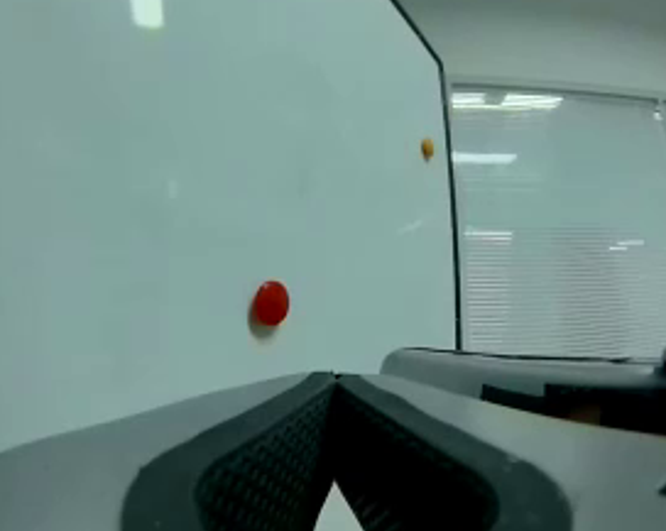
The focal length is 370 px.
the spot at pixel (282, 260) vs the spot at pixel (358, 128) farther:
The spot at pixel (358, 128)
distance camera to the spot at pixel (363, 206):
36 cm
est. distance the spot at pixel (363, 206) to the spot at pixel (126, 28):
25 cm
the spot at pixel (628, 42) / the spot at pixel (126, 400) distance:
272 cm
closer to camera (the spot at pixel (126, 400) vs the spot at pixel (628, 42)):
The spot at pixel (126, 400)
